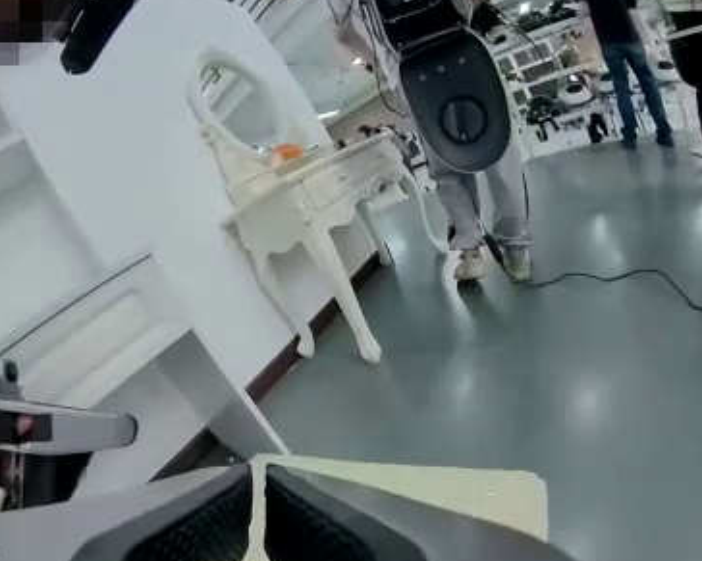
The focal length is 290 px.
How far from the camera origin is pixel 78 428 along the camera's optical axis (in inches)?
4.78

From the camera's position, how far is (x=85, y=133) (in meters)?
0.73

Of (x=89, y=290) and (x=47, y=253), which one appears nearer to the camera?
(x=89, y=290)

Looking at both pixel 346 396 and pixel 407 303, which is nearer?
pixel 346 396

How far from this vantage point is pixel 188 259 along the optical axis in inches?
39.54

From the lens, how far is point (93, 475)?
1.888ft

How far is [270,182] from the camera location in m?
1.24

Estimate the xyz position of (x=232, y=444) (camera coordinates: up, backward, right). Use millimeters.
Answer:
(-593, -884, -398)

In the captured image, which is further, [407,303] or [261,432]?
[407,303]

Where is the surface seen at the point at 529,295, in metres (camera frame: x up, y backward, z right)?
(-0.049, -1.201, 0.740)

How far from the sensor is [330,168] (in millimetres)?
1101

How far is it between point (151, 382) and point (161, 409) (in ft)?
0.37

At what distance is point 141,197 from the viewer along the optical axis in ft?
2.90

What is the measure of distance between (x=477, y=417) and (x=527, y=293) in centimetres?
65.1

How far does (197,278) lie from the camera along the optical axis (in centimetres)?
102.4

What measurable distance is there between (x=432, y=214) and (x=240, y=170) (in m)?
1.94

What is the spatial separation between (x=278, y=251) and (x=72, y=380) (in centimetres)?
91.1

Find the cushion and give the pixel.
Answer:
[459,500]
